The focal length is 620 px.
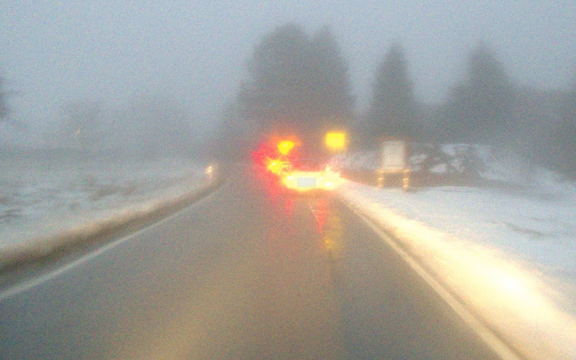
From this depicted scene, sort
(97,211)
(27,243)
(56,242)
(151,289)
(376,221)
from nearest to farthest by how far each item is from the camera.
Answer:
(151,289), (27,243), (56,242), (376,221), (97,211)

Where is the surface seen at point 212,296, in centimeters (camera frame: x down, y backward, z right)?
(125, -709, -85)

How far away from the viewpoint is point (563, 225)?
50.6 feet

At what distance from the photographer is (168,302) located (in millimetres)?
6766

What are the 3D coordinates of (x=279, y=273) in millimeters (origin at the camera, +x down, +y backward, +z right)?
(1195, -8372, -108)

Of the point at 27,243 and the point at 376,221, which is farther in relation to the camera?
the point at 376,221

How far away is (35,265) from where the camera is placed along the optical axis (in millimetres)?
9082

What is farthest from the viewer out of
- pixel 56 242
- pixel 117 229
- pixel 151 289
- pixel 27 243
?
pixel 117 229

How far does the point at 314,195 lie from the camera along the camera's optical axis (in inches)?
944

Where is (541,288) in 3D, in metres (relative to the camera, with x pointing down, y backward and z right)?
(1.08, -6.32, 2.64)

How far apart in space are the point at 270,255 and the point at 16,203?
11.9 metres

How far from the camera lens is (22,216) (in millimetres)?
15878

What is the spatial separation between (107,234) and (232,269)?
5.04m

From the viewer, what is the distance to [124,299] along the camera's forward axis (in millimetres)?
6904

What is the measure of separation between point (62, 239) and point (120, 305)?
5013 millimetres

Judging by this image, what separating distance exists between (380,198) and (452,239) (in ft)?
34.6

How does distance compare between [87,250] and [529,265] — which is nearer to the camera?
[529,265]

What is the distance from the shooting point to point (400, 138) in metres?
28.0

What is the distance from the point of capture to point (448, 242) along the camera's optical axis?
10135mm

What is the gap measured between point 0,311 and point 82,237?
5581 mm

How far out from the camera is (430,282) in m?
7.80

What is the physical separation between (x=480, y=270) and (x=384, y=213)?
8.31 m

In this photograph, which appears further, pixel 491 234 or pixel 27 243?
pixel 491 234
